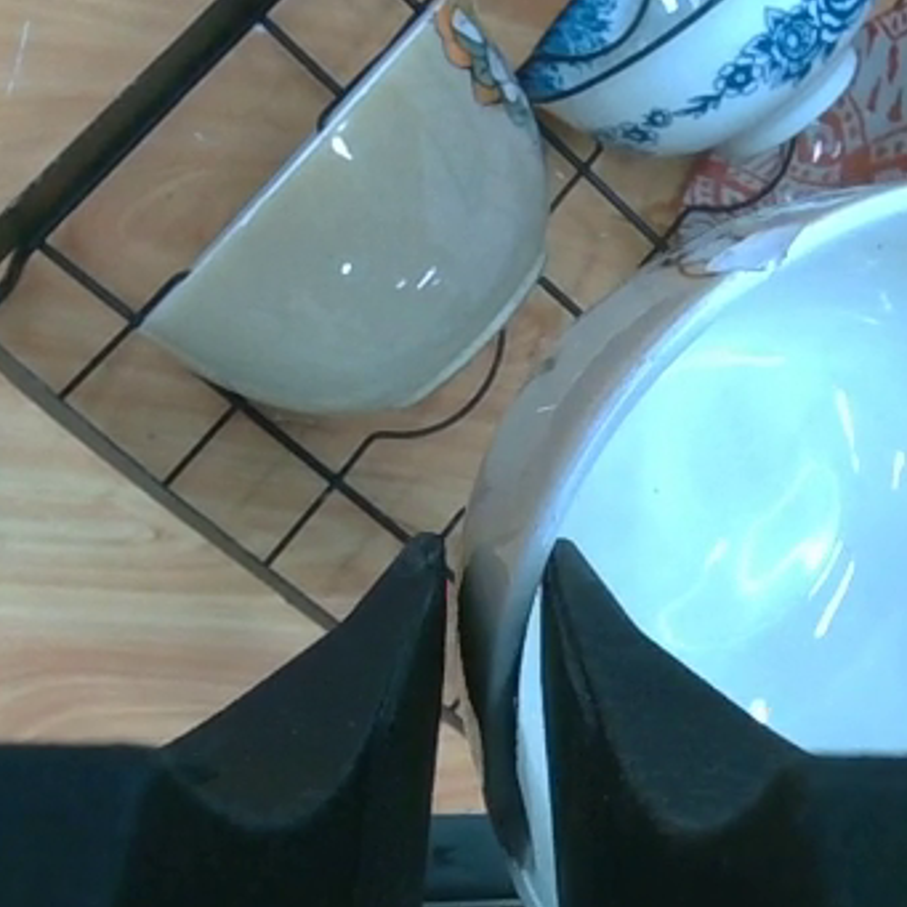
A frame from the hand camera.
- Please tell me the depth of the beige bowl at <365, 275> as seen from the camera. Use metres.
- 0.252 metres
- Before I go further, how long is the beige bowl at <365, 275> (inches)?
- 3.7 inches
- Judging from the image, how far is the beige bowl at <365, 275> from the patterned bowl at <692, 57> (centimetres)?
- 10.5 centimetres
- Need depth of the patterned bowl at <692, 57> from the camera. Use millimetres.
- 289 millimetres
